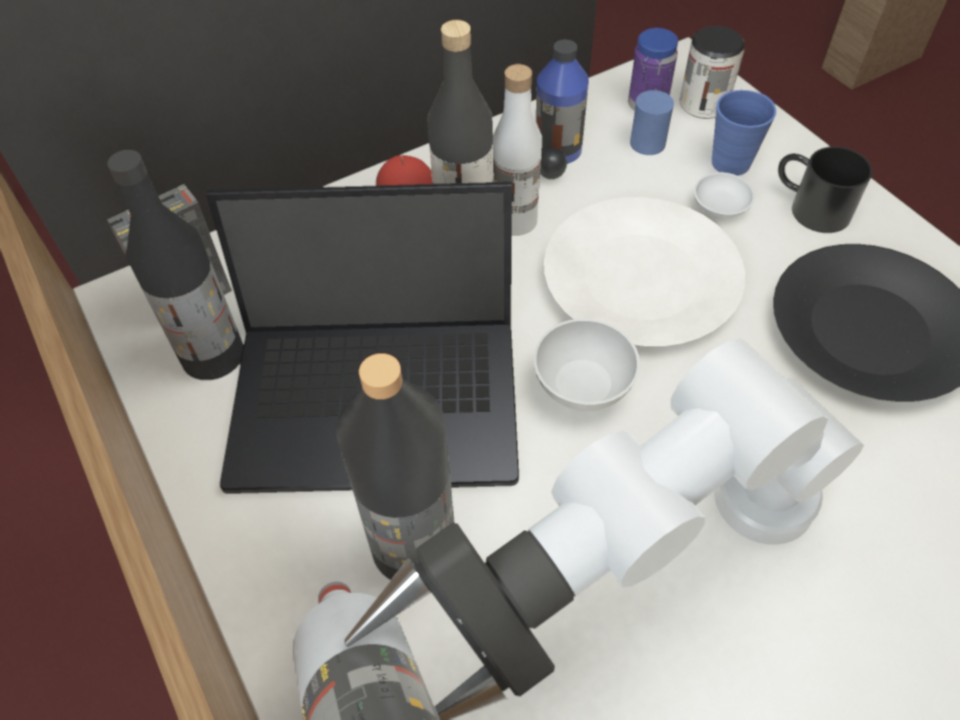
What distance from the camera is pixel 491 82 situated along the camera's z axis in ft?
5.210

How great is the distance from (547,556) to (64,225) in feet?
3.441

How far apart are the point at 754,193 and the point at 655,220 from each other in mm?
140

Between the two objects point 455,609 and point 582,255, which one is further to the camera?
point 582,255

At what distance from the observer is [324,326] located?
1.033 m

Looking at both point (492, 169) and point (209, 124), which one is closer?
point (492, 169)

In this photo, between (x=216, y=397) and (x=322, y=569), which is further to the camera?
(x=216, y=397)

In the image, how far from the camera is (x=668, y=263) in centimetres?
110.1

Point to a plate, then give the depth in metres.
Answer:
(872, 321), 1.040 metres

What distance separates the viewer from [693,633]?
2.712ft

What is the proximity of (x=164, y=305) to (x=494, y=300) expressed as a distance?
0.364 meters

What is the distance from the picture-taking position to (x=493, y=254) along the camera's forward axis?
962mm

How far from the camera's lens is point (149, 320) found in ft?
3.499

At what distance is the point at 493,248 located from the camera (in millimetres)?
957

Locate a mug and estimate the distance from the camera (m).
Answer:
(822,197), 1.090 m

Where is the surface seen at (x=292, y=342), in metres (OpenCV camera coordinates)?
(-0.224, -0.021, 1.026)

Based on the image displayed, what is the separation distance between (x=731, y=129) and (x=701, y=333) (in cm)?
30.4

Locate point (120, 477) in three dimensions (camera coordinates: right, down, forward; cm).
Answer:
(-29.4, 9.6, 70.4)

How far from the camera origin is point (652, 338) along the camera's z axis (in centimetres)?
101.4
